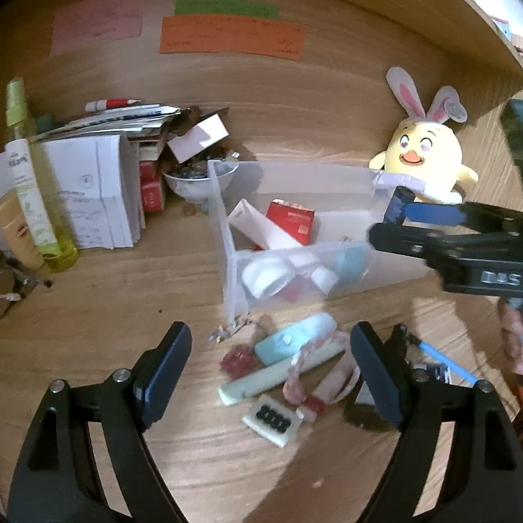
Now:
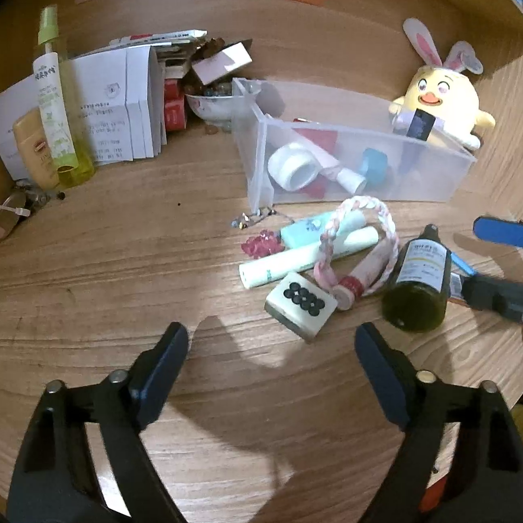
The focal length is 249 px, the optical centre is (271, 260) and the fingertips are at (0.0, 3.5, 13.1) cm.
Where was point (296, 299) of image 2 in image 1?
[266, 419]
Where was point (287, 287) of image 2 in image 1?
[259, 410]
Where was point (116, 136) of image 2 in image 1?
[95, 224]
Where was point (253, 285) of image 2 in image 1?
[230, 403]
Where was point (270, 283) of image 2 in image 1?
[245, 401]
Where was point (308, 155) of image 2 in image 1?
[281, 267]
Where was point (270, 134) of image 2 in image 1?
[240, 264]
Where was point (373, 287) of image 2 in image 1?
[337, 399]
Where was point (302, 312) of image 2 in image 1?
[272, 430]
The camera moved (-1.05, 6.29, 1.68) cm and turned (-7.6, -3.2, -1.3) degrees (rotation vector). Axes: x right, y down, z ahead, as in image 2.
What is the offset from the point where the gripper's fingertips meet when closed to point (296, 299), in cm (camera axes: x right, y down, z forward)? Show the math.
Same point in image 1: (266, 419)
Lens distortion: too large to triangulate
Depth ≈ 13.2 cm
Right of the camera = (x - centre x) × depth / focal length = (296 - 271) × 13.2 / 249 = 1.3 cm
Down from the camera = (y - centre y) × depth / focal length = (299 - 260) × 13.2 / 249 = 2.1 cm
Offset = (right, down, depth) - fingertips = (1.3, 2.1, 13.2) - (0.0, 3.5, 13.1) = (1.3, -1.4, 0.1) cm
Between the fingers? maybe
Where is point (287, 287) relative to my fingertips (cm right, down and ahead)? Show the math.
Same point in image 1: (259, 410)
Lens distortion: too large to triangulate
Depth ≈ 13.7 cm
Right of the camera = (x - centre x) × depth / focal length = (287 - 271) × 13.7 / 249 = 0.9 cm
Down from the camera = (y - centre y) × depth / focal length = (287 - 260) × 13.7 / 249 = 1.5 cm
Offset = (right, down, depth) - fingertips = (0.9, 1.5, 13.7) - (0.0, 3.5, 13.1) = (0.9, -2.0, 0.6) cm
Between the fingers? maybe
